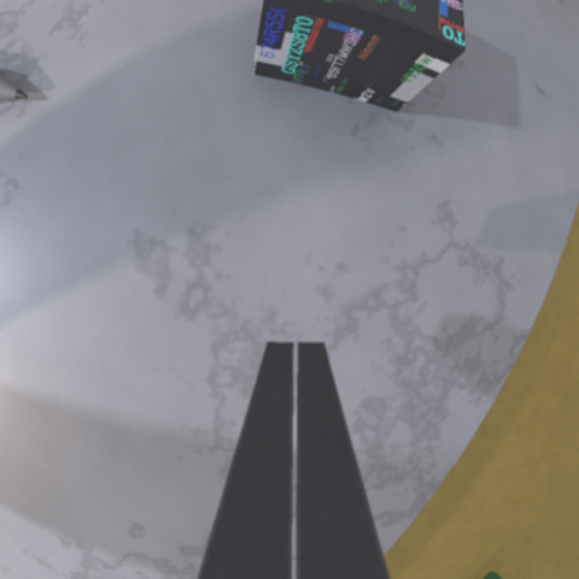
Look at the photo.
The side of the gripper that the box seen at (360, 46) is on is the right.
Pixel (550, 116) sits 10 in from the gripper's fingertips.
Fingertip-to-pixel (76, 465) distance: 6 in.
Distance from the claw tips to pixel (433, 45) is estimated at 5 in.
